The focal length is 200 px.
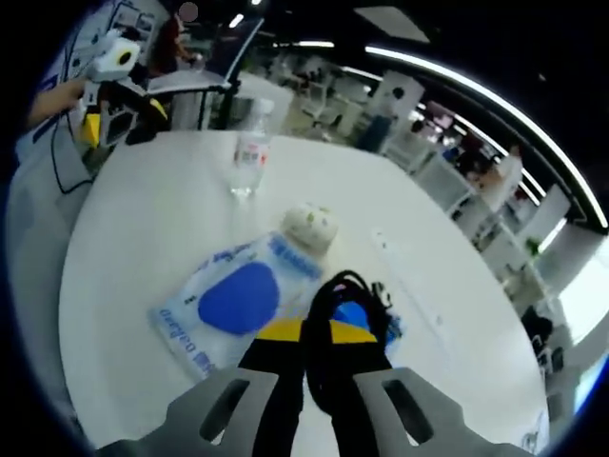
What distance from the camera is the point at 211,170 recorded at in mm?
376

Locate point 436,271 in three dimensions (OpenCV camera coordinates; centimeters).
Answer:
(30.2, 9.8, 42.6)

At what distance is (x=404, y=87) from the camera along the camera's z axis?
3953mm

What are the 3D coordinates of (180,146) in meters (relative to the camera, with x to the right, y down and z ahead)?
(-0.342, -0.221, 0.401)

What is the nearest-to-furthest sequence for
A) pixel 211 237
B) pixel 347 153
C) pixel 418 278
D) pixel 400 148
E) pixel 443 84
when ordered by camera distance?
pixel 211 237
pixel 418 278
pixel 347 153
pixel 400 148
pixel 443 84

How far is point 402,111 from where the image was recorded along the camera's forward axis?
4122mm

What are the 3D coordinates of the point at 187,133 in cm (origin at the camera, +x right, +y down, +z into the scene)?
(-36.7, -28.7, 45.4)

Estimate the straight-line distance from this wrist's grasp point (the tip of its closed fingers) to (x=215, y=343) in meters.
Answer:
0.136

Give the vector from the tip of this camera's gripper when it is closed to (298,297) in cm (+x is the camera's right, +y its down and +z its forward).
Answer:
(-3.1, 2.7, 11.7)

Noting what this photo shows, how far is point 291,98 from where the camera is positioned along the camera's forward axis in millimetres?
1720

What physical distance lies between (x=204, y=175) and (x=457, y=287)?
65.4 centimetres

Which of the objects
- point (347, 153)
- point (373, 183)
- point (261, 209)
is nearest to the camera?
point (261, 209)

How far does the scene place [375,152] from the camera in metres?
3.205

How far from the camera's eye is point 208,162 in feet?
1.293

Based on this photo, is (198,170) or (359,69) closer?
(198,170)

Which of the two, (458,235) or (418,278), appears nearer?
(418,278)

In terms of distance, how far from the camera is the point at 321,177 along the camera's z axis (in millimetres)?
523

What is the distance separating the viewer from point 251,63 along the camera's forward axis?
11.565 feet

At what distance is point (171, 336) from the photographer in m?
0.142

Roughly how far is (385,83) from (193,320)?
6143mm

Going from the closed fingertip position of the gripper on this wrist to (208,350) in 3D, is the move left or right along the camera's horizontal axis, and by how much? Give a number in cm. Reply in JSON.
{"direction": "left", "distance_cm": 11.6}

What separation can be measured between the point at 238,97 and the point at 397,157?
2.216 metres

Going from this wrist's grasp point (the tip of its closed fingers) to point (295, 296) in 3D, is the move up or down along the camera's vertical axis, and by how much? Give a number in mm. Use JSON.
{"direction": "down", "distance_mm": 26}

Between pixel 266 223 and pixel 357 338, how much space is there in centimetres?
27.6

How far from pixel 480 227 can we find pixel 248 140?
8.856 ft

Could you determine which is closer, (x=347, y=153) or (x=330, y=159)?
(x=330, y=159)

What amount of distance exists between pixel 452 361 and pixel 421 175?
139.0cm
